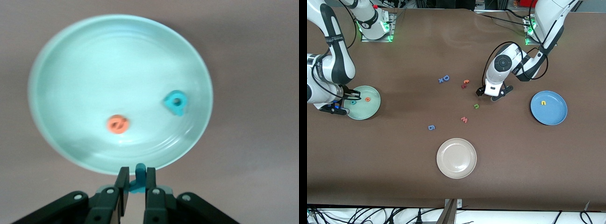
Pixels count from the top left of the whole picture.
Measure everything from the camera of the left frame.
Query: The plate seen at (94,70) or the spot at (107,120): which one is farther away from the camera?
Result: the spot at (107,120)
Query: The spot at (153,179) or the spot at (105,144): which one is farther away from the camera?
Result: the spot at (105,144)
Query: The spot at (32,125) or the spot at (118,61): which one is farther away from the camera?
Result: the spot at (32,125)
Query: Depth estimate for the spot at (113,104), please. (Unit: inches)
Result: 8.8 inches
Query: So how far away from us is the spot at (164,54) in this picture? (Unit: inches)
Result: 7.8 inches
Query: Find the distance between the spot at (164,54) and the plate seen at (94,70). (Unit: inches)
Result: 3.1 inches
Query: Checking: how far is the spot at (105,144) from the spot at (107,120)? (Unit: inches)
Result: 1.5 inches
